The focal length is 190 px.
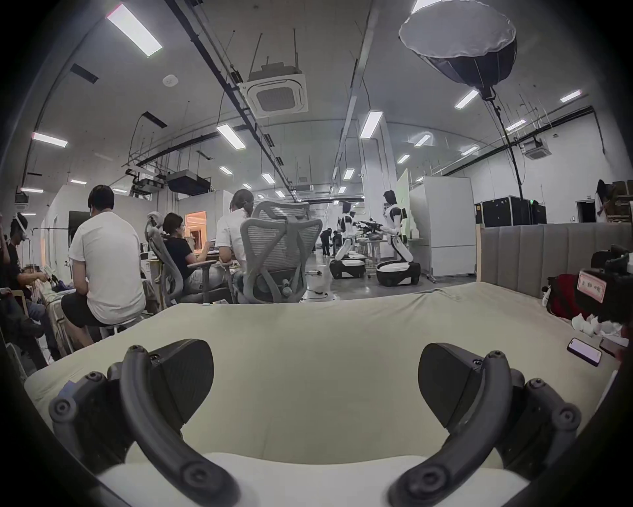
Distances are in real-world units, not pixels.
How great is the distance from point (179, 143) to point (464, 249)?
26.932 feet

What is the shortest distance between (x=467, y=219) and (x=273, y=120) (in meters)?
6.15

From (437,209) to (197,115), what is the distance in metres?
6.29

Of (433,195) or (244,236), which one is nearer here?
(244,236)

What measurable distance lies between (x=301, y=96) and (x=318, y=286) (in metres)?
3.27

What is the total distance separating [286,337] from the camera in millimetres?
601

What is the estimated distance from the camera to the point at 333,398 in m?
0.31

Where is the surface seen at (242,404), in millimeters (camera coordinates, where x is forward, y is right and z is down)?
(290, -156, 314)

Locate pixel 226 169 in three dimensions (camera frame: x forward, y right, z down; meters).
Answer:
(6.641, -3.715, -3.479)

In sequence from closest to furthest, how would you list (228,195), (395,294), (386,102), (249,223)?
(249,223), (395,294), (386,102), (228,195)

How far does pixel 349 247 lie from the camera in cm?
370.0

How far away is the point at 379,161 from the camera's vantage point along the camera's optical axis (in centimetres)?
541.0

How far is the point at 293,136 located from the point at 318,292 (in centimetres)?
591.7

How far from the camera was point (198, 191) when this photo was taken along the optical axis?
5936 millimetres

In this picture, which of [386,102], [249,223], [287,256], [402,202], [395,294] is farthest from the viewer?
[386,102]

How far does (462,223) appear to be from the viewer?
8.340 ft

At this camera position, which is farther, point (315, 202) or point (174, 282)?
point (315, 202)

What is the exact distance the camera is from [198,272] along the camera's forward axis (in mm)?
1272

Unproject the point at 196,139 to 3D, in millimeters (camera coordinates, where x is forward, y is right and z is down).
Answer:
(3585, -3106, -2942)

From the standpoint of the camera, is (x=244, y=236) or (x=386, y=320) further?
(x=244, y=236)

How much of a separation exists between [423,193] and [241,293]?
3.10m

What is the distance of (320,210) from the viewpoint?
7.84 meters

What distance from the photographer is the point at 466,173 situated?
5681 mm
